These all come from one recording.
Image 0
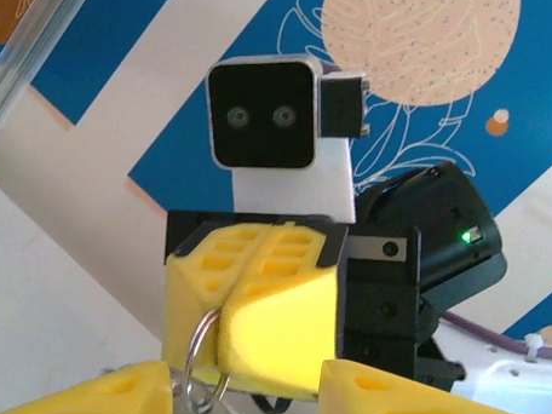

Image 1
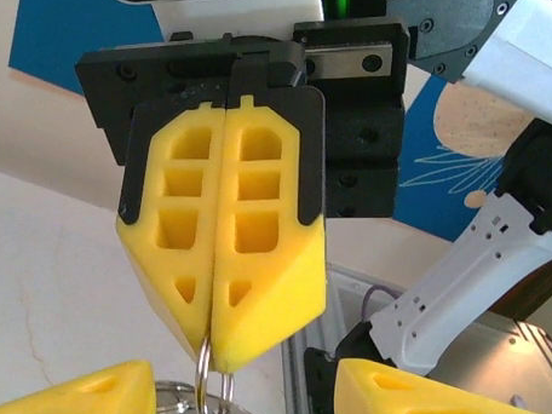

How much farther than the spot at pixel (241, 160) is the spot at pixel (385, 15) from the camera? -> 8.3 cm
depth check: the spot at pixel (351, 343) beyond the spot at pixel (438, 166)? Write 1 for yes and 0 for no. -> 0
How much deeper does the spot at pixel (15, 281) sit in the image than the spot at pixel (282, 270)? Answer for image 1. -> 41.6 cm
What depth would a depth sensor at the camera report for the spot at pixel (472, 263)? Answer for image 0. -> 25.5 cm
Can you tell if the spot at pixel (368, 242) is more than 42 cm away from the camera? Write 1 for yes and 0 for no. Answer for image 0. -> 0
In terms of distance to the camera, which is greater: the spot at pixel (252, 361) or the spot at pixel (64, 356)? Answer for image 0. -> the spot at pixel (64, 356)
